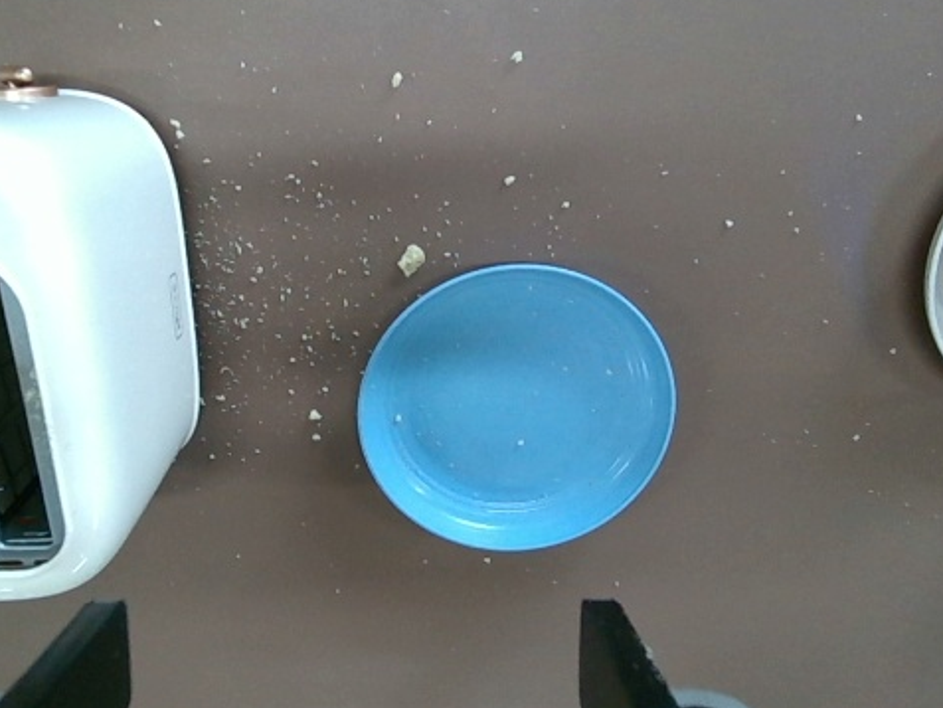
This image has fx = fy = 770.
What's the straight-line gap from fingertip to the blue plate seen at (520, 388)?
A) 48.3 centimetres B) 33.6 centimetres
B
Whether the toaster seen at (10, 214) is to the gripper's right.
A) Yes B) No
B
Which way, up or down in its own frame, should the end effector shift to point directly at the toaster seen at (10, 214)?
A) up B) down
A
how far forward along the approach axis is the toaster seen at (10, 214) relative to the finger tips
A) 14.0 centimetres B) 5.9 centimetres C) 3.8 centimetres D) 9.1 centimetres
A
